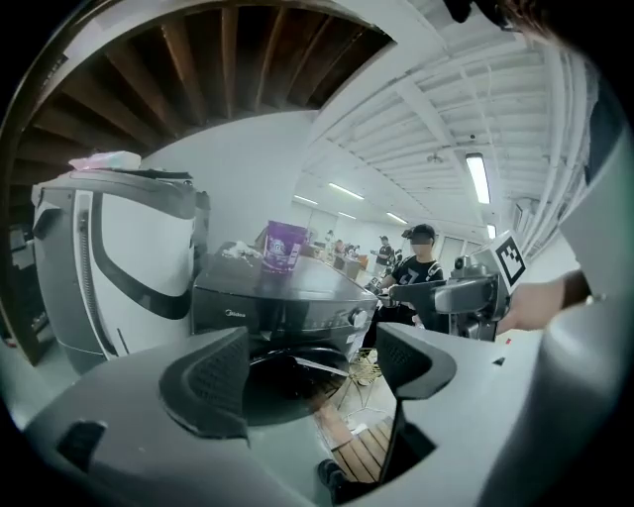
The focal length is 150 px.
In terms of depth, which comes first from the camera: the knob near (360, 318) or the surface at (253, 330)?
the surface at (253, 330)
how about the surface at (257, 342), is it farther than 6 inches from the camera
yes
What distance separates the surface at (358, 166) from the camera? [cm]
283.6 centimetres
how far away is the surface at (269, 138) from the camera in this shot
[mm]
1346 millimetres
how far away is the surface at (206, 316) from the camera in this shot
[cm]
29.0 centimetres
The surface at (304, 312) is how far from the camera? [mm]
380 millimetres
